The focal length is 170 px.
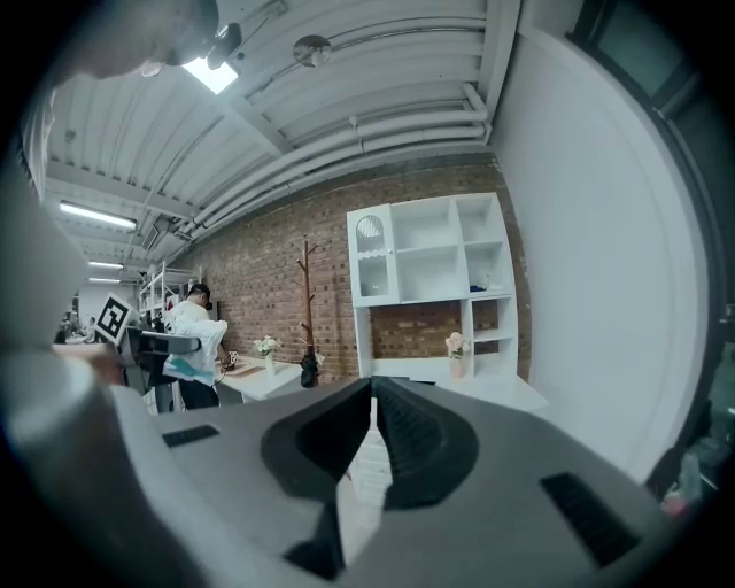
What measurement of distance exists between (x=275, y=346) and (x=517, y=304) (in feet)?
6.40

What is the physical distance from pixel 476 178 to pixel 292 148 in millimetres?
1810

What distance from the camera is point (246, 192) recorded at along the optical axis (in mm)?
1527

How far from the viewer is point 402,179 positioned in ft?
4.50

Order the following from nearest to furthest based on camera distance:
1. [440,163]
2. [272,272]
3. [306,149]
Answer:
[306,149] < [440,163] < [272,272]

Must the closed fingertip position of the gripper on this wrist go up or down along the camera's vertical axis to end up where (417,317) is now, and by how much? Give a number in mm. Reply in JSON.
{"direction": "down", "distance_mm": 133}

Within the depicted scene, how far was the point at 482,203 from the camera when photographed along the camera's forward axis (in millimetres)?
983

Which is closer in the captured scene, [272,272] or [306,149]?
[306,149]

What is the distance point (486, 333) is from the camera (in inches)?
40.12

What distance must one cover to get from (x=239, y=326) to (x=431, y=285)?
2245mm

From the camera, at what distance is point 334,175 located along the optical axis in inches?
60.15

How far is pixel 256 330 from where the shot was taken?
175.6cm

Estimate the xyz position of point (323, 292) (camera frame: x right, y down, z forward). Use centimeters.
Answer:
(-44.8, -1.2, 152.8)

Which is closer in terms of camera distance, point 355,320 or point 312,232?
point 355,320

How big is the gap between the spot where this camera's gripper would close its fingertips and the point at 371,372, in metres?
1.25

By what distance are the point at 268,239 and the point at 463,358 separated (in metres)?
2.17

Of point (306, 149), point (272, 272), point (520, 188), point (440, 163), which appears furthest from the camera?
point (272, 272)

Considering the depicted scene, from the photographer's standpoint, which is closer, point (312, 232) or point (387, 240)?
point (387, 240)

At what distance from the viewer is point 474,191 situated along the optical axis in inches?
47.46

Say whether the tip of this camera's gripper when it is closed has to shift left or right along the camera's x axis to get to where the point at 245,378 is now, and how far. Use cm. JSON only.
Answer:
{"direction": "left", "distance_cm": 104.6}

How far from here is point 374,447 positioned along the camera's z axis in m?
0.69

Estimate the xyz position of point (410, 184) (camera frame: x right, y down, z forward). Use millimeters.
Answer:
(329, -957, 1352)

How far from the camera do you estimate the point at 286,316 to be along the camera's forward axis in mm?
1636

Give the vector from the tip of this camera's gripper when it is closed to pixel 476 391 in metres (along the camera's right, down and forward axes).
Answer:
(0.574, 0.484, 0.690)

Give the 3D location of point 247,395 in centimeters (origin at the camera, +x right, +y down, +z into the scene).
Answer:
(-88.7, 72.3, 96.2)

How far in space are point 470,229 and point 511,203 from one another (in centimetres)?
50.9

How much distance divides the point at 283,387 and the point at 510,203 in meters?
2.31
